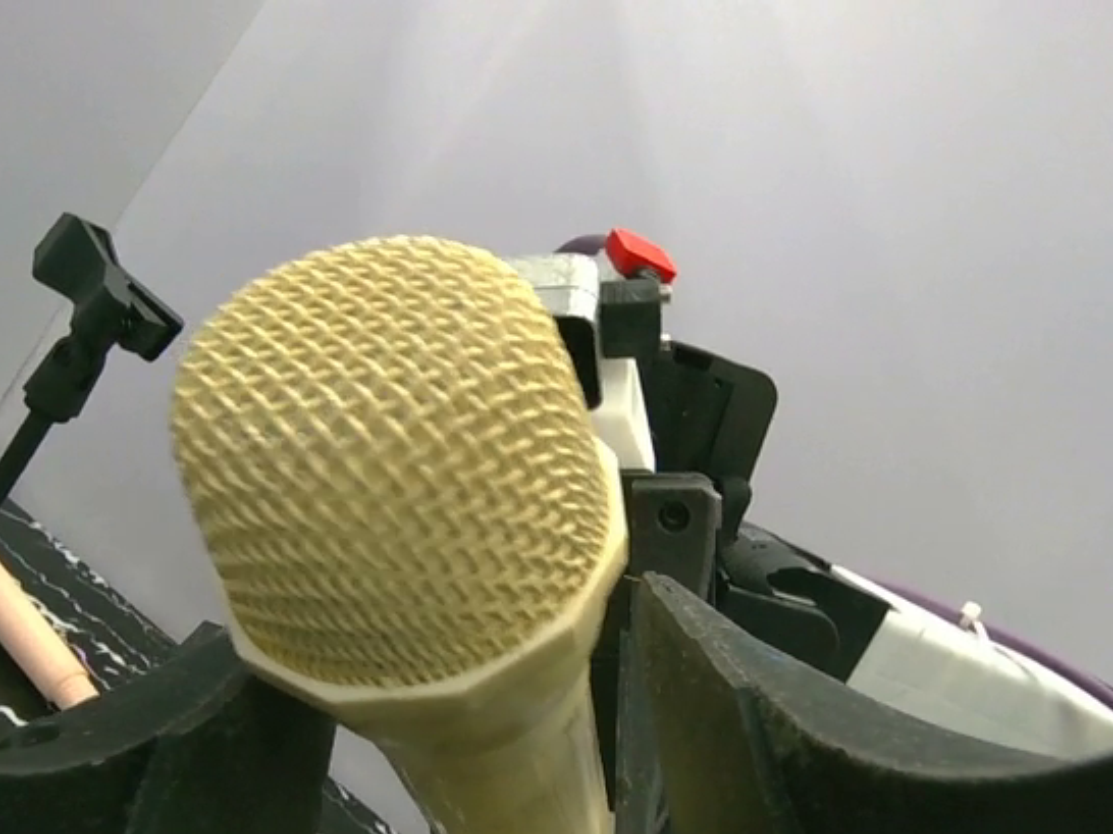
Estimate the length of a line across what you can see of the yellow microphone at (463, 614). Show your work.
Real size ≈ 4.0 cm
Opposite edges: (263, 676), (622, 566)
Size in the image = √((622 - 263)² + (676 - 566)²) = 375 px
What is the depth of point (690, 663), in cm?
11.5
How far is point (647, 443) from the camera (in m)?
0.240
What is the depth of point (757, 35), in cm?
64.9
